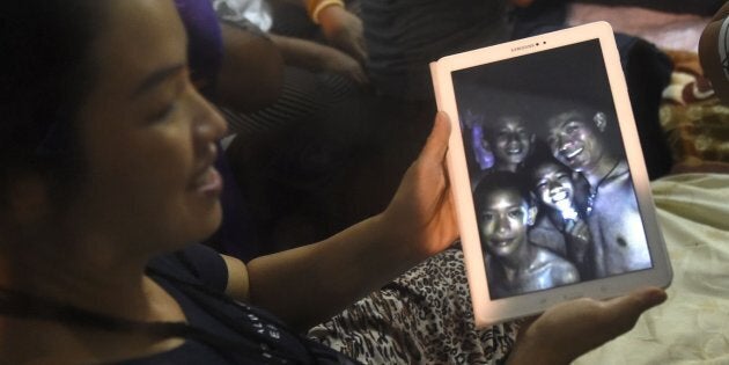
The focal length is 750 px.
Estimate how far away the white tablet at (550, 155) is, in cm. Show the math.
Opposite edges: (518, 39), (575, 298)
True size ≈ 20.1 cm
Size in the image = √((575 − 518)² + (298 − 39)²) = 265 px
Distance = focal length × true size / size in the image = 750 × 20.1 / 265 = 56.9 cm
